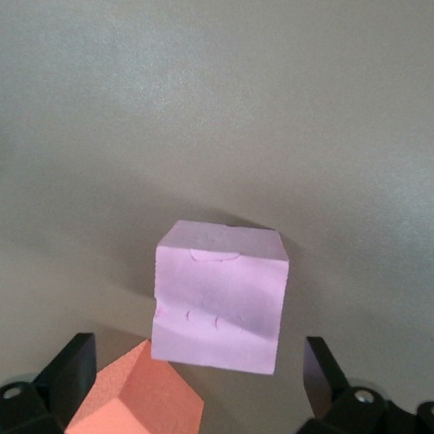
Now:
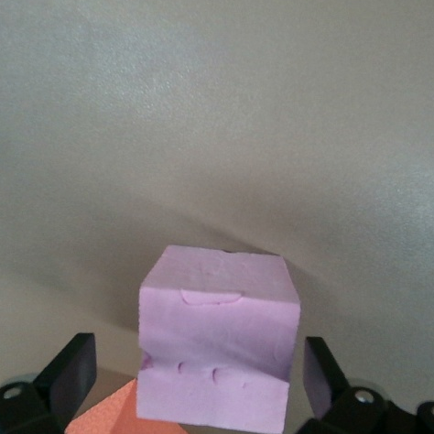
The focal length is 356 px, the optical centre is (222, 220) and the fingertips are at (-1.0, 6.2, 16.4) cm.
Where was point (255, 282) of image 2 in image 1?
[252, 247]
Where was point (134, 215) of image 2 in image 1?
[148, 194]
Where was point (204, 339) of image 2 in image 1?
[208, 291]
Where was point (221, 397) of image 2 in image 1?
[222, 342]
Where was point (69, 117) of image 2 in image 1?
[95, 108]
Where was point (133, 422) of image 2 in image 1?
[146, 369]
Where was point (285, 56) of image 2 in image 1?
[281, 56]
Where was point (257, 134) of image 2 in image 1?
[257, 123]
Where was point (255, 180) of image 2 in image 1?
[255, 164]
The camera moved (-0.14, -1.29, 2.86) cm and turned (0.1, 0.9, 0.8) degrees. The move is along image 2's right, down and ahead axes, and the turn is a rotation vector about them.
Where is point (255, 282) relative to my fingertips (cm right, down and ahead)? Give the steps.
In image 1: (252, 247)
Lens distortion: small
Corrected for the turn = (252, 247) rotated by (-0.1, -0.9, -0.8) degrees = (247, 247)
Disparity in y = 247 - 282 = -35 px
Pixels from centre = 247 - 220 = 27 px
Depth = (focal length · move down - pixels from centre · move ahead) / disparity = (356 · (-1.29) - 27 · 2.86) / (-35) = (-459.24 - 77.22) / (-35) = -536.46 / (-35) = 15.3 cm
Right of the camera = (x - centre x) · depth / focal length = (255 - 222) · 15.3 / 356 = 1.4 cm
Down from the camera = (y - centre y) · depth / focal length = (282 - 220) · 15.3 / 356 = 2.7 cm
Offset = (right, down, depth) - fingertips = (1.4, 2.7, 15.3) - (-1.0, 6.2, 16.4) = (2.4, -3.5, -1.1) cm
Would the fingertips close on that exact spot? no
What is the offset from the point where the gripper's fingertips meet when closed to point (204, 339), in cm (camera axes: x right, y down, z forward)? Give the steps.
In image 1: (208, 291)
Lens distortion: small
Corrected for the turn = (208, 291) rotated by (-0.1, -0.9, -0.8) degrees = (203, 292)
Disparity in y = 292 - 339 = -47 px
Pixels from centre = 292 - 220 = 72 px
Depth = (focal length · move down - pixels from centre · move ahead) / disparity = (356 · (-1.29) - 72 · 2.86) / (-47) = (-459.24 - 205.92) / (-47) = -665.16 / (-47) = 14.2 cm
Right of the camera = (x - centre x) · depth / focal length = (204 - 222) · 14.2 / 356 = -0.7 cm
Down from the camera = (y - centre y) · depth / focal length = (339 - 220) · 14.2 / 356 = 4.7 cm
Offset = (right, down, depth) - fingertips = (-0.7, 4.7, 14.2) - (-1.0, 6.2, 16.4) = (0.3, -1.5, -2.2) cm
Would the fingertips close on that exact spot? maybe
